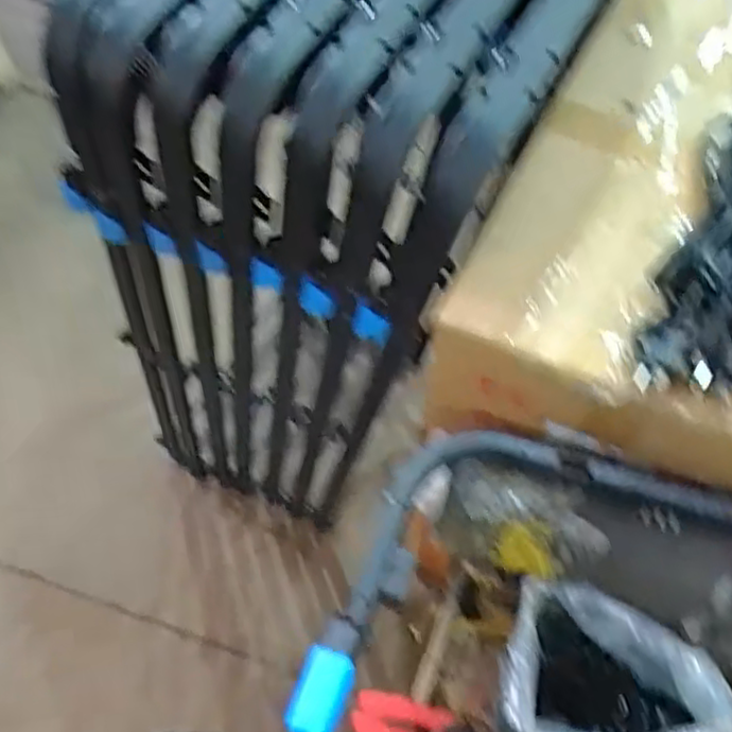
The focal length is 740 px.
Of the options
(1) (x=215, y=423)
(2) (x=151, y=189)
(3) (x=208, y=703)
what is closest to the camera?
(2) (x=151, y=189)

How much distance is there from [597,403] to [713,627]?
0.203 meters

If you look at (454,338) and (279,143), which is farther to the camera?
(279,143)

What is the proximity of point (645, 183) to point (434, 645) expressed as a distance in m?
0.489

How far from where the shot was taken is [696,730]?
0.545m

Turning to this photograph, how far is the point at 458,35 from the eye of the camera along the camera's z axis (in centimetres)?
61.0

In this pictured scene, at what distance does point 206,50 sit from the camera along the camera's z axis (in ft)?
2.277

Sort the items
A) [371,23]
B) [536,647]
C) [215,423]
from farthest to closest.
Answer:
[215,423] → [371,23] → [536,647]

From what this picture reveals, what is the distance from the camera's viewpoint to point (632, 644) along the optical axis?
58.5 cm

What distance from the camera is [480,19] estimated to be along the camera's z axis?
625 millimetres

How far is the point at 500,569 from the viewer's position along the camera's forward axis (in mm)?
638

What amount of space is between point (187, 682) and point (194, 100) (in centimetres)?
107.8

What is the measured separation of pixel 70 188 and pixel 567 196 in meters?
0.540

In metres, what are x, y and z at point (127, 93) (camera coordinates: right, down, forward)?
(-0.232, -0.264, 0.759)

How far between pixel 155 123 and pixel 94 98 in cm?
6.7

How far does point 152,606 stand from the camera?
1.504 metres

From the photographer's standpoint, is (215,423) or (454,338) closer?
(454,338)

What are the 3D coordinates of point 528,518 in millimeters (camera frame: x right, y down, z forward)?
(136, 128, 604)

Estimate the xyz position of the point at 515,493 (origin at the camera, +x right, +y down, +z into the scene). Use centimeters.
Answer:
(12.4, 10.7, 60.4)

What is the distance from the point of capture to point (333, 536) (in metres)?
1.447

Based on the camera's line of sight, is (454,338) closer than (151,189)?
Yes

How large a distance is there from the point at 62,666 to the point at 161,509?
0.353m

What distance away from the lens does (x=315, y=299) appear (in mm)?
774
